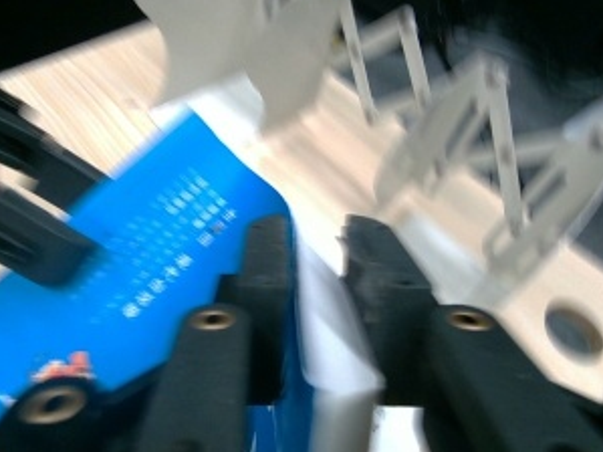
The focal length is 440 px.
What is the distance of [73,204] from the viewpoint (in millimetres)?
192

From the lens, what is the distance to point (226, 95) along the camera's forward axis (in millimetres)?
470

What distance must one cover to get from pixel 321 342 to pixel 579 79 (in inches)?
83.74

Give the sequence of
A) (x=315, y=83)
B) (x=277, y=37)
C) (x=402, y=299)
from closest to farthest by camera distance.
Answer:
1. (x=402, y=299)
2. (x=277, y=37)
3. (x=315, y=83)

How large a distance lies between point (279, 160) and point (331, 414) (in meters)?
0.376

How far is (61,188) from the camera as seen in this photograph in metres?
0.188

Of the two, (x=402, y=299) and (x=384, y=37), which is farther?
(x=384, y=37)

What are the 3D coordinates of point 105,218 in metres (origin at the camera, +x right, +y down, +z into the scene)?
(-0.078, -0.003, 0.171)

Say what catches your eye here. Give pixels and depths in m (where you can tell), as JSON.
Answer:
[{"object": "bookstand", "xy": [454, 130], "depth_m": 0.347}, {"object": "blue cover", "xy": [152, 271]}]

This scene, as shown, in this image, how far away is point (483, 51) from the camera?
71.43 inches

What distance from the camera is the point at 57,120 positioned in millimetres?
411

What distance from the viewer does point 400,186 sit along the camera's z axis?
0.387 m

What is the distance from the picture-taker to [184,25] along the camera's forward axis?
390 mm

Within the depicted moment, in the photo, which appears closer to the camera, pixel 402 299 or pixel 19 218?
pixel 402 299

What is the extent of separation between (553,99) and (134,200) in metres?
1.883

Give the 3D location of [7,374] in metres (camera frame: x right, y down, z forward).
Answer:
(-0.109, 0.055, 0.156)

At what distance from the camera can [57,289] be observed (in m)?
0.162

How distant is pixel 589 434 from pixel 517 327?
35.7 centimetres
